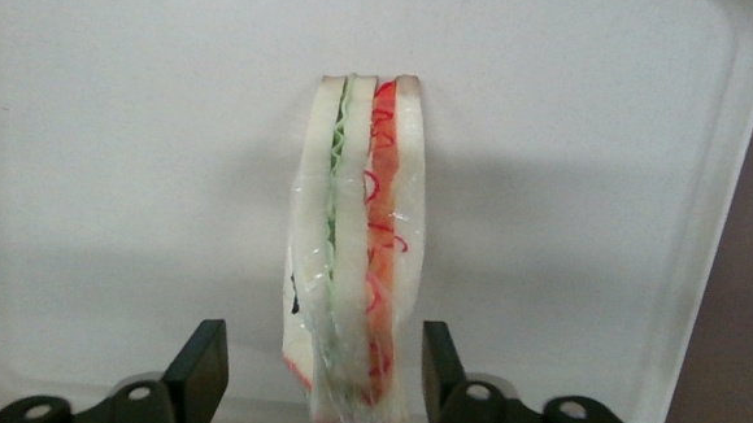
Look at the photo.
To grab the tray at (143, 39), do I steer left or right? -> left
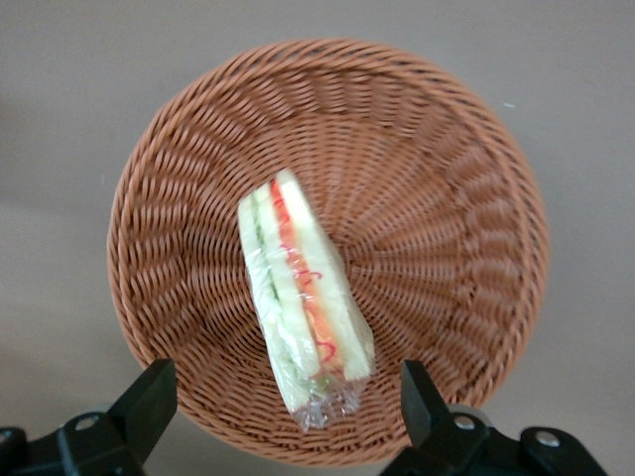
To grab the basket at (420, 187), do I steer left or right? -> right
